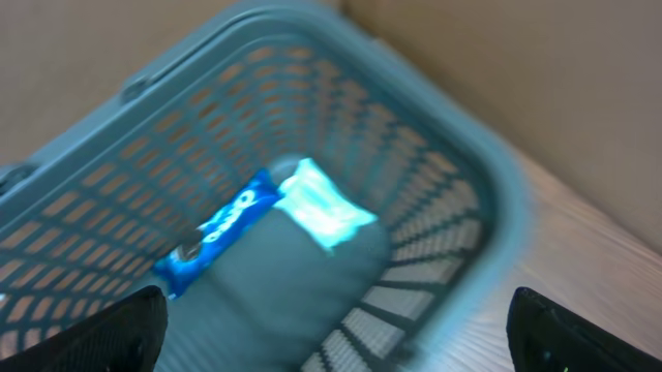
Sideways and up-down adjustment to point the claw at the basket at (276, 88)?
Answer: Jog 0.065 meters to the left and 0.004 meters up.
does the tool need to go right to center on the blue Oreo packet
Answer: no
After a 0.5 meters push forward along its pointing axis, is the end effector still shy of the basket?
Answer: no
By how much should the gripper move forward to bring its tips level with the blue Oreo packet?
Answer: That'd be 0.318 meters.
